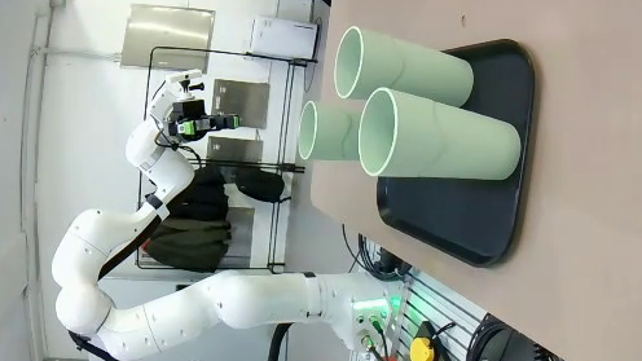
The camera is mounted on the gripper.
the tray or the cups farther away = tray
